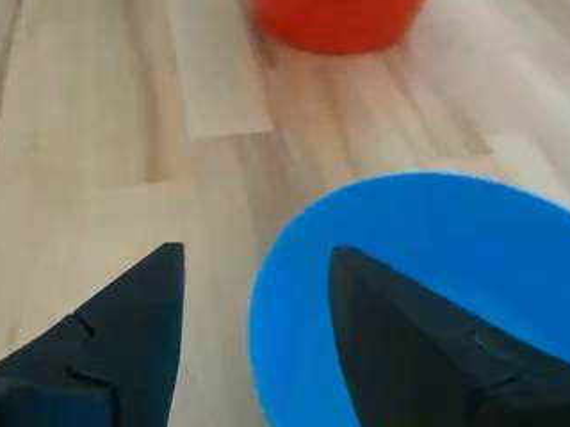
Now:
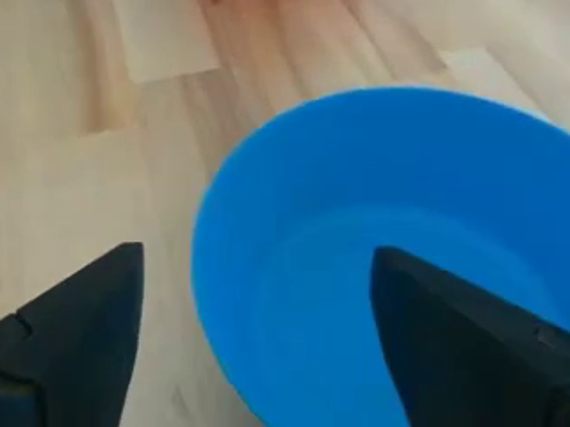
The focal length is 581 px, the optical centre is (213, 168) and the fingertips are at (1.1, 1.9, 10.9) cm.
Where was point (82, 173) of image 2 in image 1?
[138, 219]
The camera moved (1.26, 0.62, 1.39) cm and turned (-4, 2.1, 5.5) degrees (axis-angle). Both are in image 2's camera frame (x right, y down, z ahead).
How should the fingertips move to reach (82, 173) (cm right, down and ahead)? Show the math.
Match in image 1: (138, 219)
Lens distortion: small
Without the rotation = (138, 219) rotated by (4, -2.1, -5.5) degrees = (120, 187)
Shift in x = 120 - 82 = 38 px
Pixels from centre = 120 - 213 = -93 px
Depth = (focal length * move right - pixels from centre * move ahead) / shift = (581 * 1.26 - (-93) * 1.39) / 38 = (732.06 - (-129.27)) / 38 = 861.33 / 38 = 22.7 cm
Right of the camera = (x - centre x) * depth / focal length = (82 - 213) * 22.7 / 581 = -5.1 cm
Down from the camera = (y - centre y) * depth / focal length = (173 - 168) * 22.7 / 581 = 0.2 cm
Offset = (right, down, depth) - fingertips = (-5.1, 0.2, 22.7) - (1.1, 1.9, 10.9) = (-6.2, -1.7, 11.8) cm
Between the fingers? no
